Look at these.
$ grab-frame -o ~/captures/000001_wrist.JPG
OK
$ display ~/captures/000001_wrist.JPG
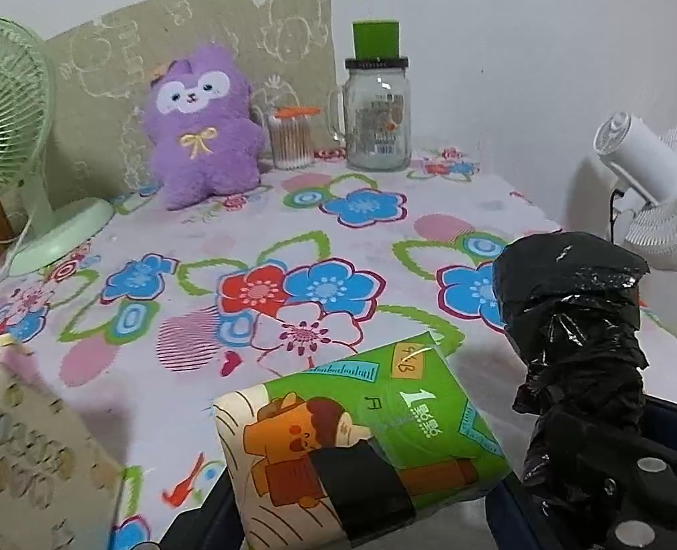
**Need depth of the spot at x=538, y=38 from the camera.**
53.9 centimetres.

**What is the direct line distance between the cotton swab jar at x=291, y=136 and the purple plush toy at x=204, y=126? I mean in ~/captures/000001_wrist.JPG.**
11.3 centimetres.

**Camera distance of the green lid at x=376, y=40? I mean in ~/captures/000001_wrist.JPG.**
41.0 centimetres.

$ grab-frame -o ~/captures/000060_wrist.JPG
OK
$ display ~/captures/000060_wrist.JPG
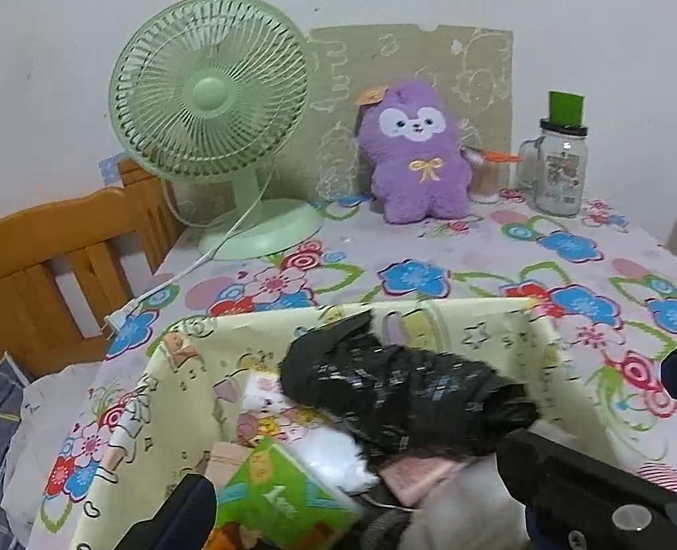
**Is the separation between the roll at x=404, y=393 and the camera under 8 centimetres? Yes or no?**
No.

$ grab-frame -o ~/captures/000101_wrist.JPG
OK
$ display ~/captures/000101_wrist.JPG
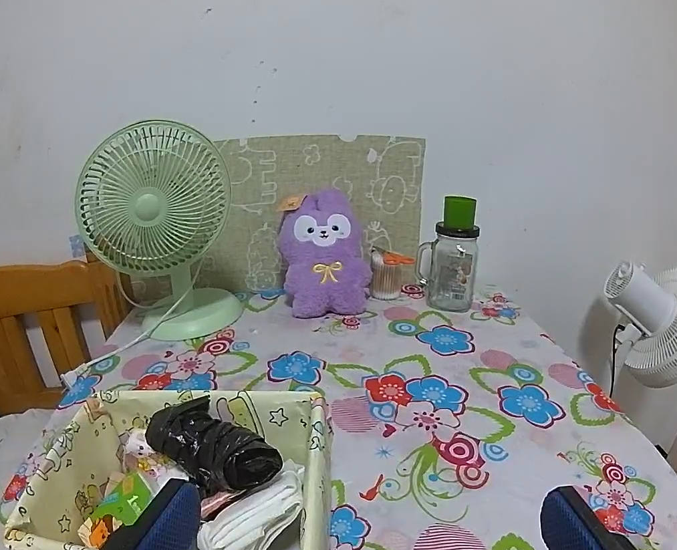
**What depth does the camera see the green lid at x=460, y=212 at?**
62.6 centimetres.

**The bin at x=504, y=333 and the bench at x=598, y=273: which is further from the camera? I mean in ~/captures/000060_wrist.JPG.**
The bench.

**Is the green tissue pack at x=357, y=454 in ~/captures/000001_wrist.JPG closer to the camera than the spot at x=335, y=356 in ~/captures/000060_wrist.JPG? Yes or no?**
Yes.

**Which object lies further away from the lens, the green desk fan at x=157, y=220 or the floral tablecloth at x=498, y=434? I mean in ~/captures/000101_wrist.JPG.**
The green desk fan.

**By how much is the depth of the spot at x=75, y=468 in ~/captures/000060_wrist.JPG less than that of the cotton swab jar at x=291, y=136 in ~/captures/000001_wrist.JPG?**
26.1 centimetres.

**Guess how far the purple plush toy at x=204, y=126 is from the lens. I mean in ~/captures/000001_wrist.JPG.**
43.7 centimetres.

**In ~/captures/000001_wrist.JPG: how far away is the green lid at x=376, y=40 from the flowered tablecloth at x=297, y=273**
29.5 centimetres.

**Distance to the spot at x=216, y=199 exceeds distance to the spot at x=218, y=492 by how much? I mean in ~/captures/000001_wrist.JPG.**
37.5 centimetres.

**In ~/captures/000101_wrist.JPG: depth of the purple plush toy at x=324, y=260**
64.1 centimetres.

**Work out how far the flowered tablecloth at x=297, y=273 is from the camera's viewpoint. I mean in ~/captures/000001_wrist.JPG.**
30.5 centimetres.

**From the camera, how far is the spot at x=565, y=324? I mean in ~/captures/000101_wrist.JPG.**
85.9 centimetres.

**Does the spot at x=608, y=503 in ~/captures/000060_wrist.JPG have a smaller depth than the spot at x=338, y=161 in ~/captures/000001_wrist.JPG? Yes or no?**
Yes.

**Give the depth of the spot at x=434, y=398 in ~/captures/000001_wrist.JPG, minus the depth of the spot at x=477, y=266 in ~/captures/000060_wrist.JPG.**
-31.8 centimetres.

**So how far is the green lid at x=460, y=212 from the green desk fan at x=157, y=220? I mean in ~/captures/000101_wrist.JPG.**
44.0 centimetres.

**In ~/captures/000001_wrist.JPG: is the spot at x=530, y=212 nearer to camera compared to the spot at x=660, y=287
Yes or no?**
Yes.

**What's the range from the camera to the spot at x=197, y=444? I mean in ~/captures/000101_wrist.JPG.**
24.5 centimetres.

